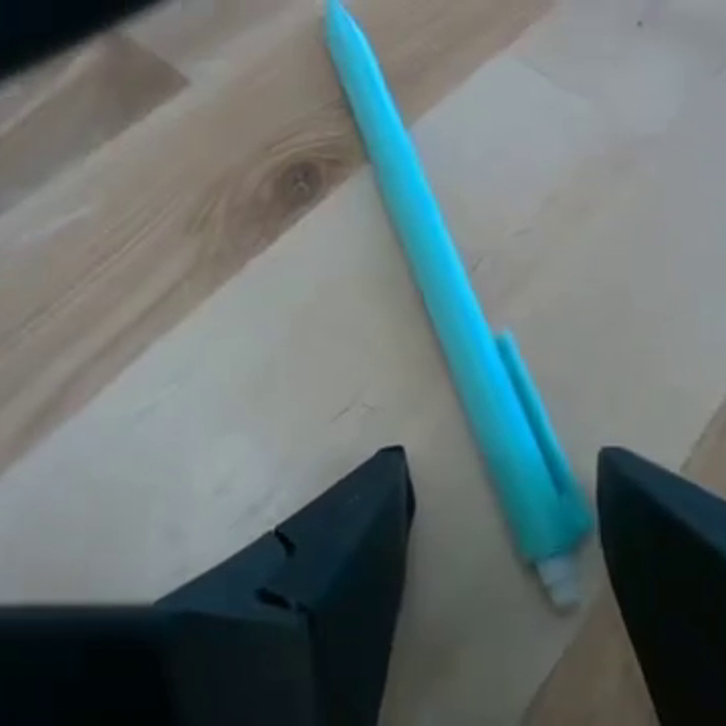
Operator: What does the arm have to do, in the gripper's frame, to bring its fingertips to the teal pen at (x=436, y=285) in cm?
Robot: 1.1 cm to the left, then 3.3 cm up, then 0.2 cm forward
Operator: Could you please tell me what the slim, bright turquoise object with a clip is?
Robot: A pen
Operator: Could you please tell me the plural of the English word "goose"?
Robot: Geese
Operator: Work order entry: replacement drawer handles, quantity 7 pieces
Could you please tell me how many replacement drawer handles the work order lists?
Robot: 7 pieces
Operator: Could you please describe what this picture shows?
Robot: A bright turquoise pen lies on a light wooden surface, with the dark jaws of a gripper at the bottom of the view.
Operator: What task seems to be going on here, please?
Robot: The gripper seems to be getting into position to pick something up from the wooden surface.
